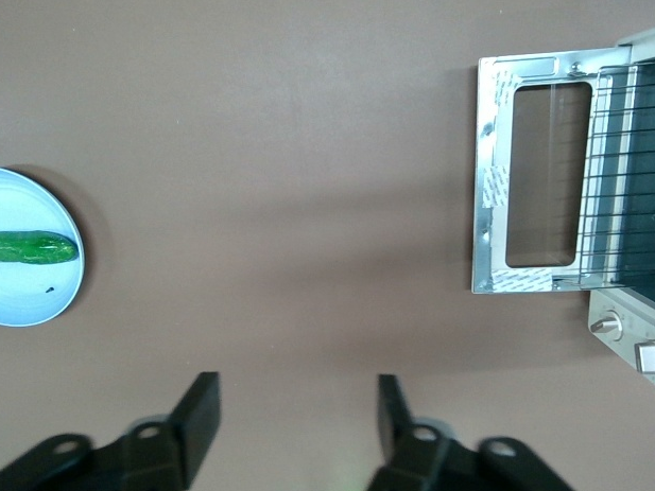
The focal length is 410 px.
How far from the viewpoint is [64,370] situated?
0.633 meters

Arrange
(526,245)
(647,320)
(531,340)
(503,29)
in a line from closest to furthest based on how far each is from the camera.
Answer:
(647,320) < (503,29) < (526,245) < (531,340)

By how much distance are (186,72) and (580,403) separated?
0.732m

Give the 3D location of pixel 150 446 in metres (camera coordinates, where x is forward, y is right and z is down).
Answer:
(0.098, -0.043, 0.049)

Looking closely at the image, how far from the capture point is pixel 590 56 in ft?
1.473

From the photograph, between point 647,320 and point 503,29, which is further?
point 503,29

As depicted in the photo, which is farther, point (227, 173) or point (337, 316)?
point (337, 316)

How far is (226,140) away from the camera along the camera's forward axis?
0.532 metres

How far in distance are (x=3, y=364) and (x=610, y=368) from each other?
36.36 inches

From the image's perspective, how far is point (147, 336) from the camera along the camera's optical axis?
612mm

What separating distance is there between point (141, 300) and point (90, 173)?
0.190 meters

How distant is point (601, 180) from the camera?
486 millimetres

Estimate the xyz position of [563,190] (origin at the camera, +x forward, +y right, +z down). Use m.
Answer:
(0.532, 0.310, -0.073)

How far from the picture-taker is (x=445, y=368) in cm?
60.7

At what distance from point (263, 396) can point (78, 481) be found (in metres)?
0.567

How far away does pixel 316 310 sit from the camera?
0.590 meters

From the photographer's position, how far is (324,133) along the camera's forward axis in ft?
1.723
